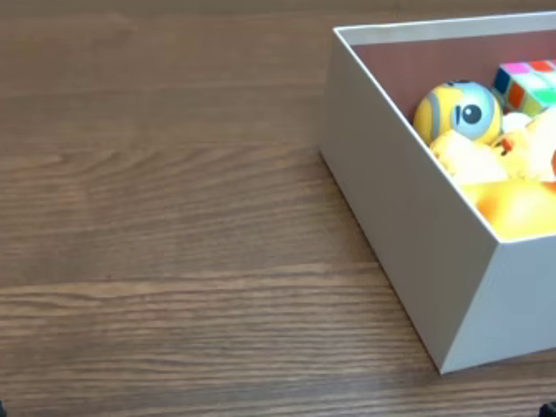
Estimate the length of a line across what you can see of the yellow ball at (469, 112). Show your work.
Actual span ≈ 5.2 cm
Endpoints: (417, 112), (500, 112)
Span in pixels = 500 - 417 = 83 px
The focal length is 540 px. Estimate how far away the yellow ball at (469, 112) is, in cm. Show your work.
Depth = focal length × actual span / span in pixels = 540 × 5.2 / 83 = 33.8 cm
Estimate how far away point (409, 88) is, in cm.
36.9
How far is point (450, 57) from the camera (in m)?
0.360
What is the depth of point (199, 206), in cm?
34.1
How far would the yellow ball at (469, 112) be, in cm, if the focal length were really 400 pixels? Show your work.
Depth = focal length × actual span / span in pixels = 400 × 5.2 / 83 = 25.1 cm
